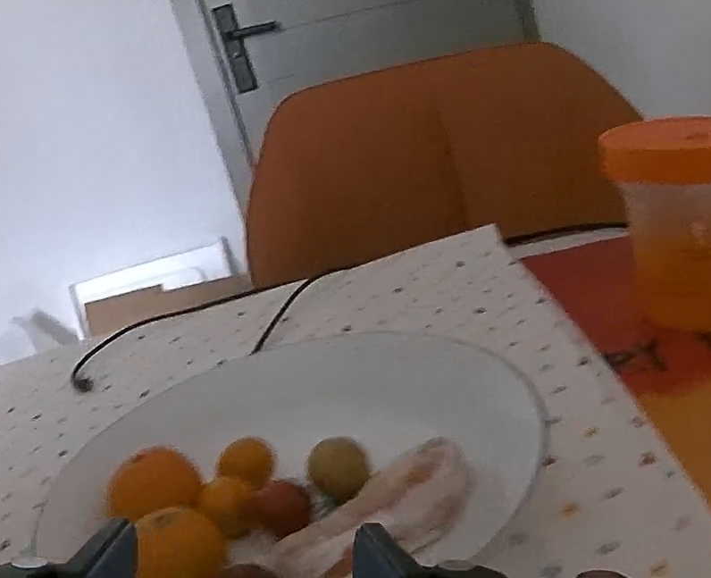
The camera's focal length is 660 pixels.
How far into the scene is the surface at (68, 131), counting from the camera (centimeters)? 159.0 centimeters
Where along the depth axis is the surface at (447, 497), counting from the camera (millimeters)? 227 millimeters
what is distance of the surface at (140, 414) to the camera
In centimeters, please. 30.4 centimeters
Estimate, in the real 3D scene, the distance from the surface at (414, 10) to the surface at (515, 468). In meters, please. 1.539 meters
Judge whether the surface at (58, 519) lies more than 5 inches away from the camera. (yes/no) yes
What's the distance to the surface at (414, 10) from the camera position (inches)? 61.2 inches
